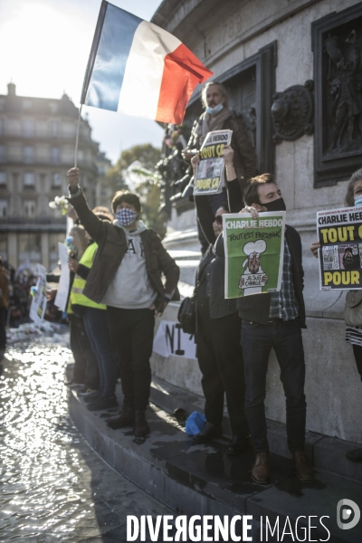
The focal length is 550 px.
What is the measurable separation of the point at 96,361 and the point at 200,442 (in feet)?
7.22

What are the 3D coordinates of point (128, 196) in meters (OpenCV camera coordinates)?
(-0.44, -0.62, 4.58)

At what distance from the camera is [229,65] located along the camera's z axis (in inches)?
233

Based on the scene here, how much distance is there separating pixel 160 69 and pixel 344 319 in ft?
8.97

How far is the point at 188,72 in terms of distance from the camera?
195 inches

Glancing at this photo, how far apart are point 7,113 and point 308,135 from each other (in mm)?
65838

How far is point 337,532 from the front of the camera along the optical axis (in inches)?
104

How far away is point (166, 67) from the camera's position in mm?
4867

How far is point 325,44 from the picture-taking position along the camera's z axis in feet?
14.8

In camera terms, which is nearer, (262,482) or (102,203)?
(262,482)

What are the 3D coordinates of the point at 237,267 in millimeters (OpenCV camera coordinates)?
(319, -23, 3127)

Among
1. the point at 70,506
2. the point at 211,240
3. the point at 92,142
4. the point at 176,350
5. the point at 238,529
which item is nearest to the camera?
the point at 238,529

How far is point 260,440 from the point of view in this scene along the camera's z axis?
3305 mm

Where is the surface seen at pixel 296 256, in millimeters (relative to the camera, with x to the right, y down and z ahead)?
(703, -91, 3379)

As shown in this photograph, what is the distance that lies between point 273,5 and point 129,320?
3.18 metres

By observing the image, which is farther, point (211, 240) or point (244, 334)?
point (211, 240)

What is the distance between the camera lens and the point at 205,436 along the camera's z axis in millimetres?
4066

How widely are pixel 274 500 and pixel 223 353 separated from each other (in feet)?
3.74

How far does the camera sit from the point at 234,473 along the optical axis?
339cm

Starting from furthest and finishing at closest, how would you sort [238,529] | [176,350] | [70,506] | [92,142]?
[92,142] → [176,350] → [70,506] → [238,529]

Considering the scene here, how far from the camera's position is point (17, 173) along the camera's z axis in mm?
63969

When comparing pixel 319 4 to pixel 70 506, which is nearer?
pixel 70 506

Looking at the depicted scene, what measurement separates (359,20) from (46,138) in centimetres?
6495
